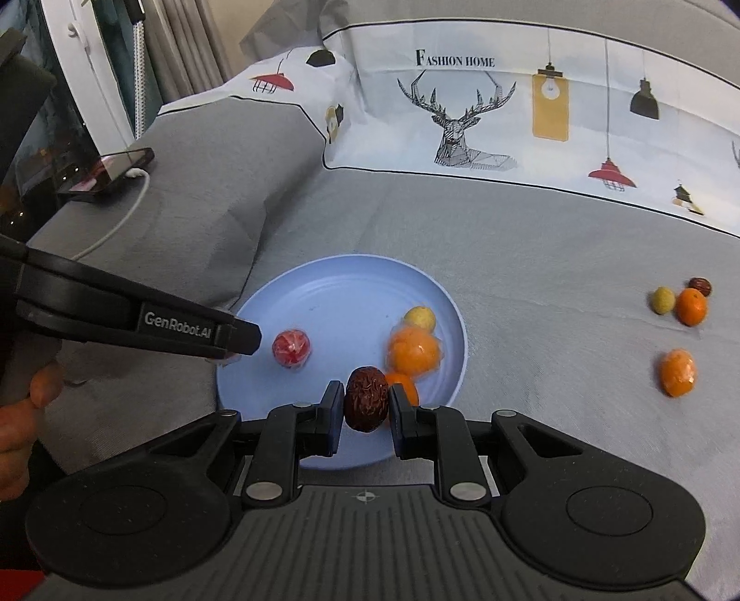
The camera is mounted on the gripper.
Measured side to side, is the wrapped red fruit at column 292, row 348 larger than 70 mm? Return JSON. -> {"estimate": false}
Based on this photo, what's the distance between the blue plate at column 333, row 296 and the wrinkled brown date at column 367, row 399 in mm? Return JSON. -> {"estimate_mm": 200}
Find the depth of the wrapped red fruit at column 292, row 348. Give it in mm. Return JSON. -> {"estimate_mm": 265}
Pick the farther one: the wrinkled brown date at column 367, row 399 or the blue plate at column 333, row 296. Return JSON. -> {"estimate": "blue plate"}
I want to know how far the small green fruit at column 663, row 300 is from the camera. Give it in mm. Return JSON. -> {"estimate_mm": 246}
